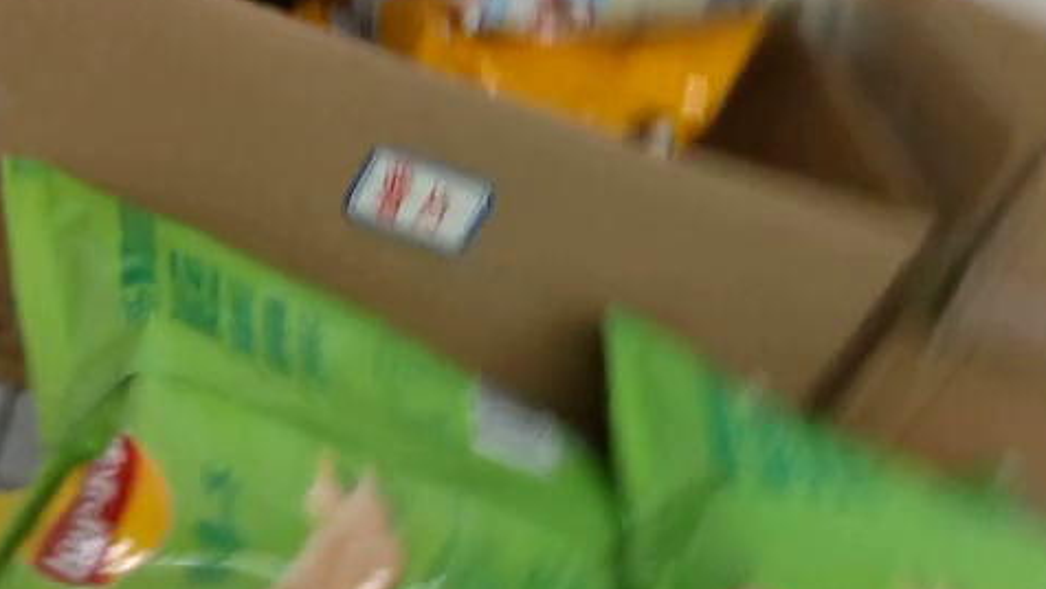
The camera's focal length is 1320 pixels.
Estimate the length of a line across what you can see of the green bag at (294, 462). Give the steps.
Actual span ≈ 15.8 cm
Endpoints: (41, 413), (615, 526)
Apparent span = √((615 - 41)² + (526 - 413)²) = 585 px
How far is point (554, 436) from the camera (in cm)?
40.1
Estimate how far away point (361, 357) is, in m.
0.36
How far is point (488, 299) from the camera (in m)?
0.41
